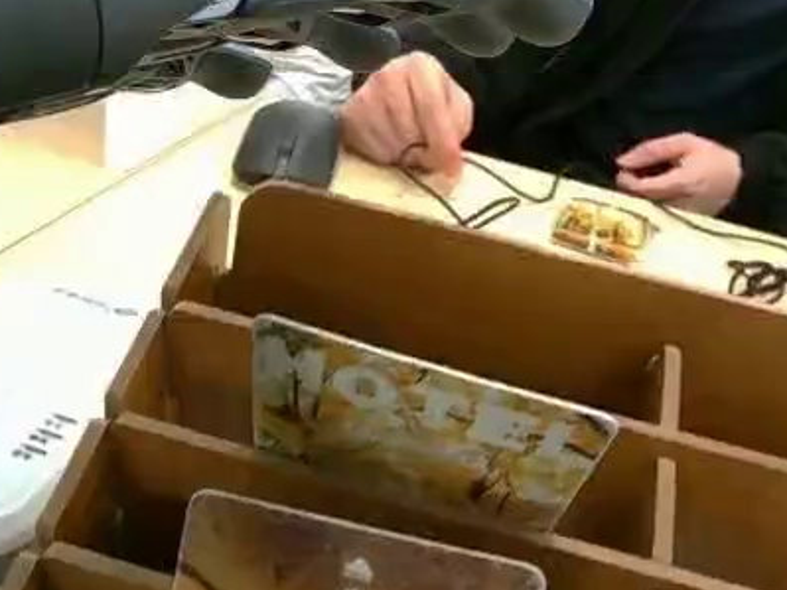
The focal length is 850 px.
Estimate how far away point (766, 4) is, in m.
0.76
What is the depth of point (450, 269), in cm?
18.0
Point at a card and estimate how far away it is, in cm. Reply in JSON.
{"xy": [419, 431], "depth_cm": 13.6}
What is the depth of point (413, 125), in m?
0.53
